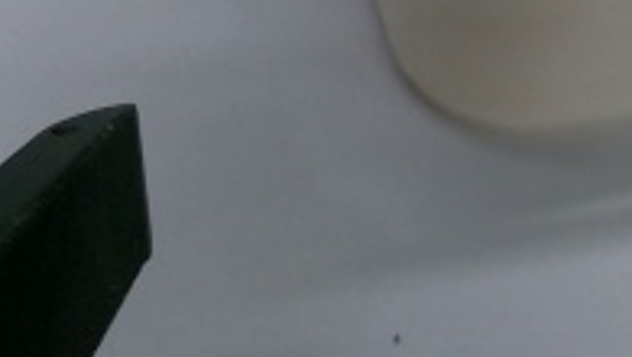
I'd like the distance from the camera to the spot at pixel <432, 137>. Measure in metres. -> Around 0.178 metres.
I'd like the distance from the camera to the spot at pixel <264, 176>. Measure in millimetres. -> Around 170 millimetres.
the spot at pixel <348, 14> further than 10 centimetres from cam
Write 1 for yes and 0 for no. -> 1
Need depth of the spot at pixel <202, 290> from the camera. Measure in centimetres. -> Around 15.4 centimetres.
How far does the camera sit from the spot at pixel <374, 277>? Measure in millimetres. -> Around 158 millimetres.
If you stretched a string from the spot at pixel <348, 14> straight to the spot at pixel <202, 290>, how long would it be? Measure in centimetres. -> Around 9.0 centimetres.
